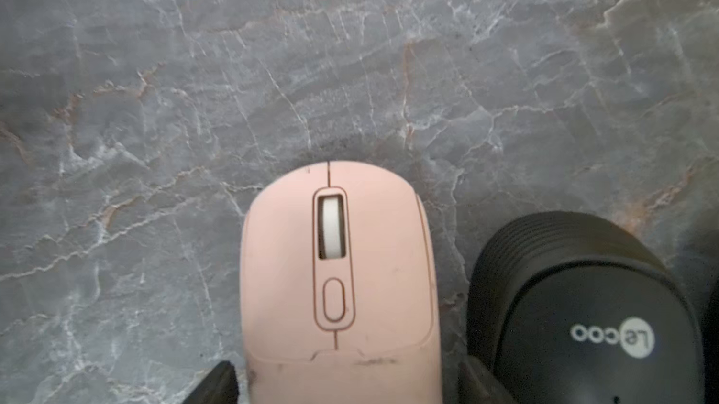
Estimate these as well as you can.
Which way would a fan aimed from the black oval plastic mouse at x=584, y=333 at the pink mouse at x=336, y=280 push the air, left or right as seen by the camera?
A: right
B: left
B: left

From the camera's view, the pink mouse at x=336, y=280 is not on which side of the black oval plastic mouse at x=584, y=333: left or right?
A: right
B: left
A: right

